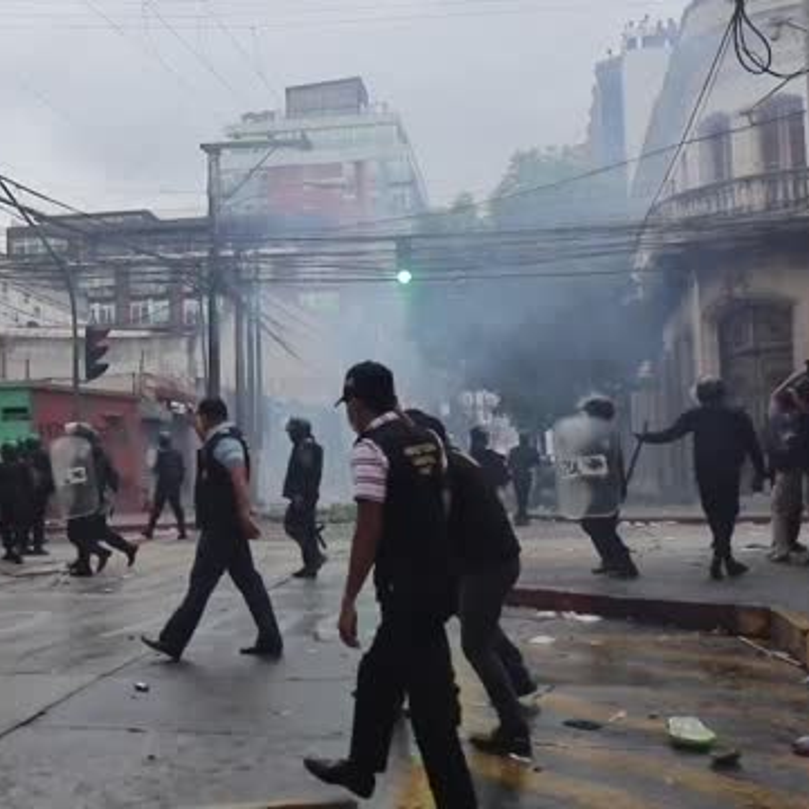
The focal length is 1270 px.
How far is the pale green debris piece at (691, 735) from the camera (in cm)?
558.6
